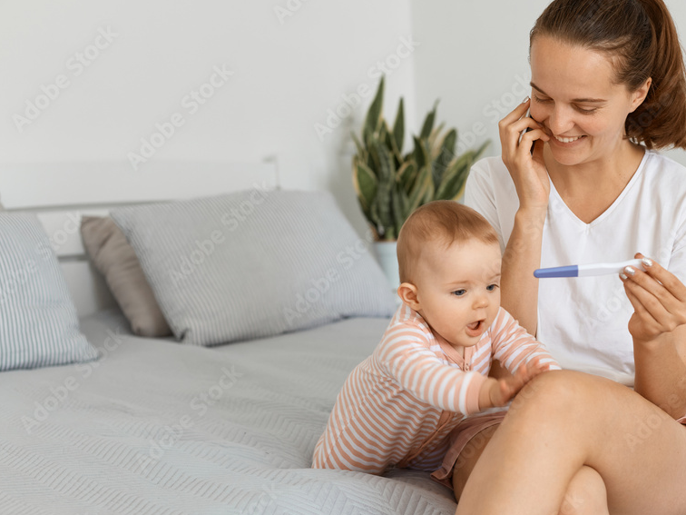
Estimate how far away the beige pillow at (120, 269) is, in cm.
230.9
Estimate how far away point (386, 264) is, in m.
3.06
